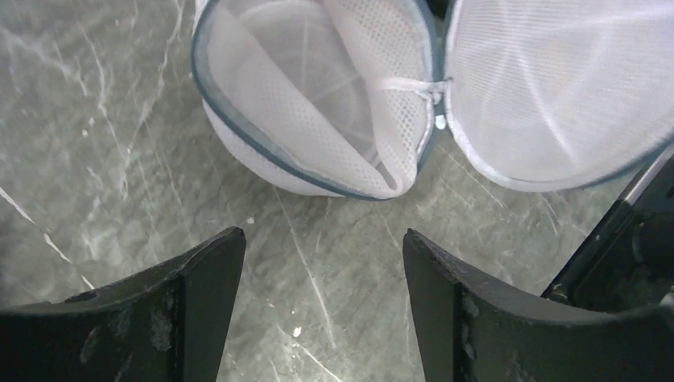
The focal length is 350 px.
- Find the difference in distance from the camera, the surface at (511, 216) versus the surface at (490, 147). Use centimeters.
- Roughly 10.1 centimetres farther from the camera.
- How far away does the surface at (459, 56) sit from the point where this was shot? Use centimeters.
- I'd estimate 22.7 centimetres.
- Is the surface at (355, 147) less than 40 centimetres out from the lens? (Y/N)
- Y
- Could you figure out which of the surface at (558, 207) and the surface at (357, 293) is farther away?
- The surface at (558, 207).
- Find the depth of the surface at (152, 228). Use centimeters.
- Roughly 26.7 centimetres from the viewpoint.
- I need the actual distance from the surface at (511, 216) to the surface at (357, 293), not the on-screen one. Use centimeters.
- It comes to 15.9 centimetres.
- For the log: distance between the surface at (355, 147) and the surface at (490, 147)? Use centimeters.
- Roughly 11.9 centimetres.
